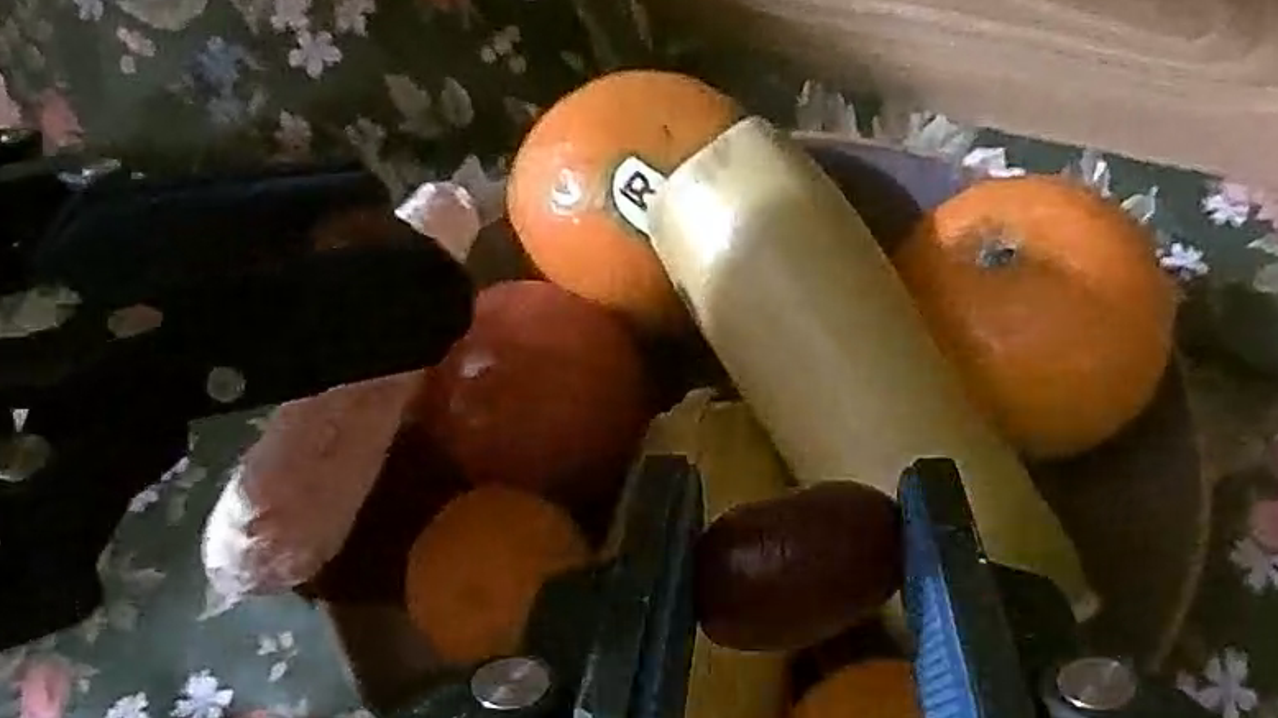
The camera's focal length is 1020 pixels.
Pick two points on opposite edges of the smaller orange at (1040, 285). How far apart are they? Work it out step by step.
True size ≈ 6.0 cm
Edges: (973, 184), (1133, 423)
Size in pixels = √((1133 − 973)² + (423 − 184)²) = 288 px
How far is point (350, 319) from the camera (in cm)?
12.3
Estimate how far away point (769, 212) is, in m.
0.184
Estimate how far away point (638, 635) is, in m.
0.085
